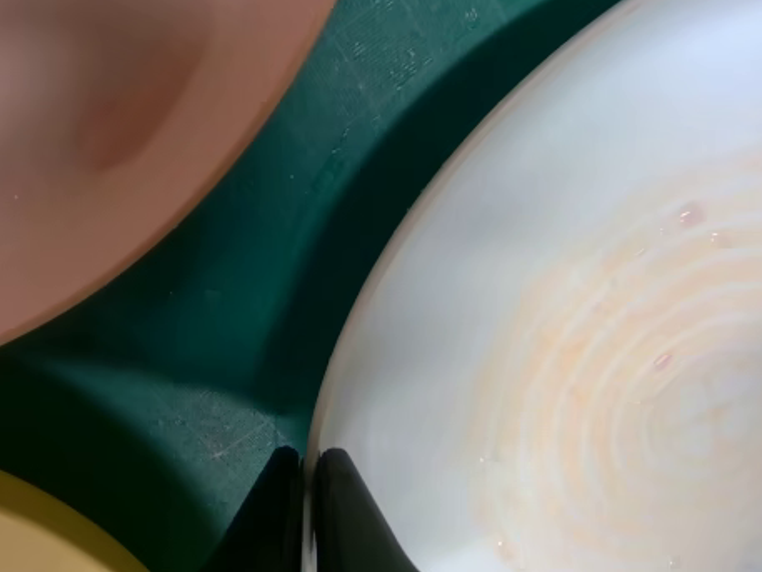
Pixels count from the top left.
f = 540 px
[request] How far should the hand move laterally to line up with the white plate at (579, 404)?
[reply] 57 millimeters to the right
[request] Looking down the gripper's axis, how far ahead of the tips is the white plate at (579, 404)?
[reply] 19 millimeters
